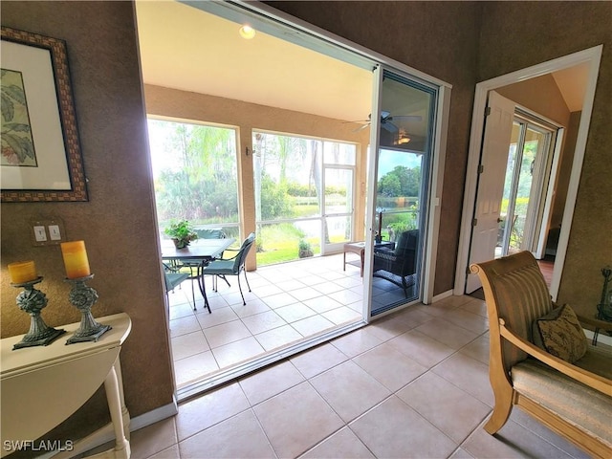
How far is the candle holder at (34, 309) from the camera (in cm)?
100.3
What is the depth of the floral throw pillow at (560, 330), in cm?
123.4
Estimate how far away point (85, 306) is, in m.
1.063
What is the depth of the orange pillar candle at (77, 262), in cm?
102.2
